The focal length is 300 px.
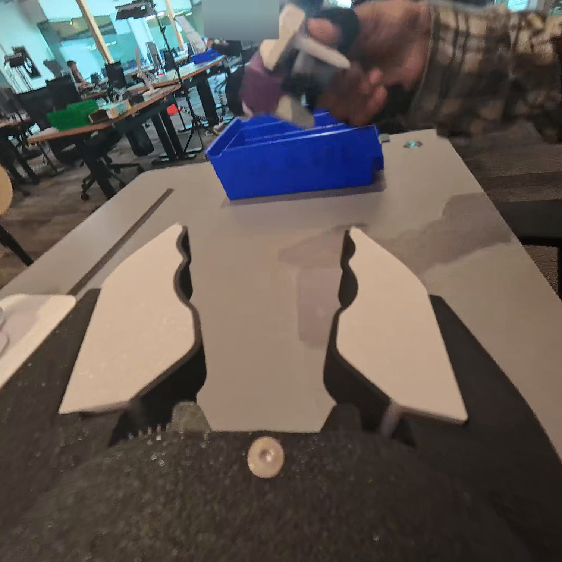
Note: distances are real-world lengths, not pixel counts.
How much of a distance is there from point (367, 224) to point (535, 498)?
397mm

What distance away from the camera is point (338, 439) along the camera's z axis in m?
0.055

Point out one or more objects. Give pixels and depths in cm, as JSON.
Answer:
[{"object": "blue box", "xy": [295, 159], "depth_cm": 47.8}]

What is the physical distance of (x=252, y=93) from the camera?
0.196 meters

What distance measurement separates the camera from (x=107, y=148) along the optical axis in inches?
95.55

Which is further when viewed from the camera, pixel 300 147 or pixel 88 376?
pixel 300 147

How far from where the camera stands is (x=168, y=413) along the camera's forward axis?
2.80 inches

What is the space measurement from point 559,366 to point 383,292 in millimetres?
245

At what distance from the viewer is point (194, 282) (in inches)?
16.02

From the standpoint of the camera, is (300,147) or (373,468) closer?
(373,468)

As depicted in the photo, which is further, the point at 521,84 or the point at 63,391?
the point at 521,84

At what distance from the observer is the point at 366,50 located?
0.242 m

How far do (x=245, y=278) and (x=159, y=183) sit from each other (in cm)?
48.4

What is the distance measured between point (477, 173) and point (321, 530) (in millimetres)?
2230

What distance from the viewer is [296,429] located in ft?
0.819

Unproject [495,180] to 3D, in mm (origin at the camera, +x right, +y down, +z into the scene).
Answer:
(1216, -589, 1715)

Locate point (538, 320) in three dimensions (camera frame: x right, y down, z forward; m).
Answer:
(0.222, 0.031, 0.276)

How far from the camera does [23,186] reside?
3.703m
